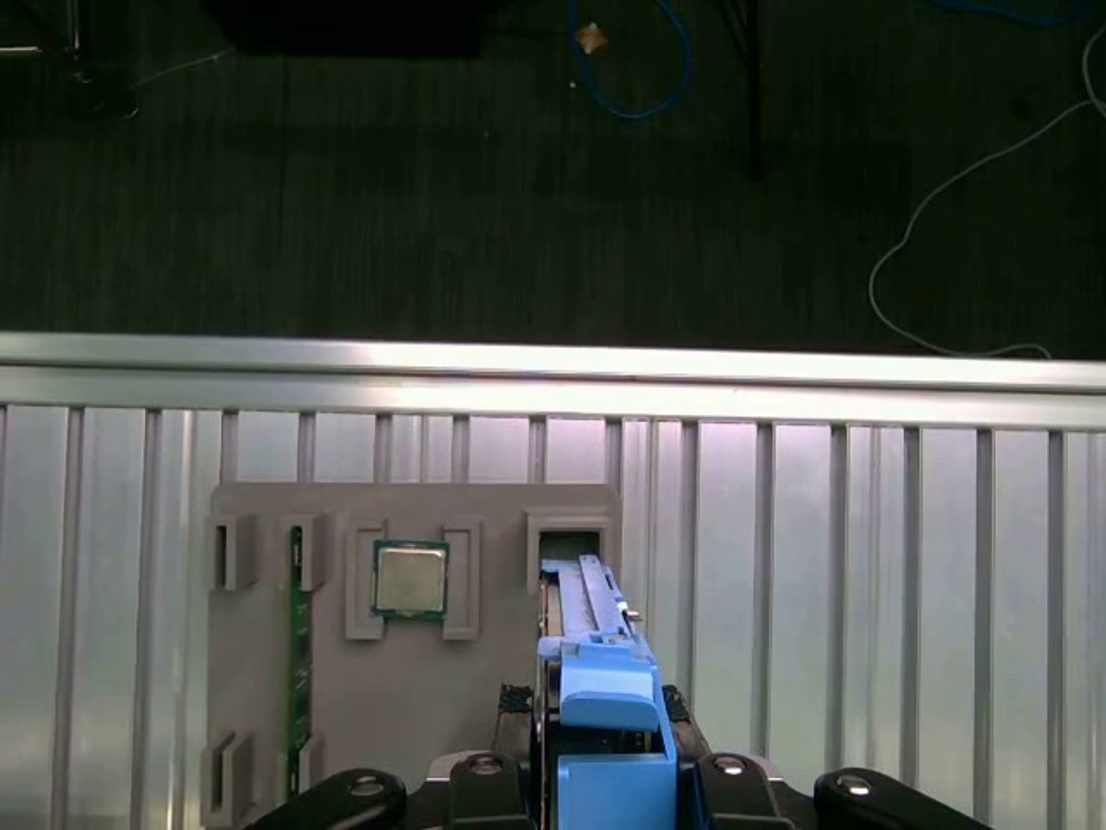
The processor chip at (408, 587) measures 3.3 centimetres across.
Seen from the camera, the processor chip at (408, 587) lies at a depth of 33.0 centimetres.
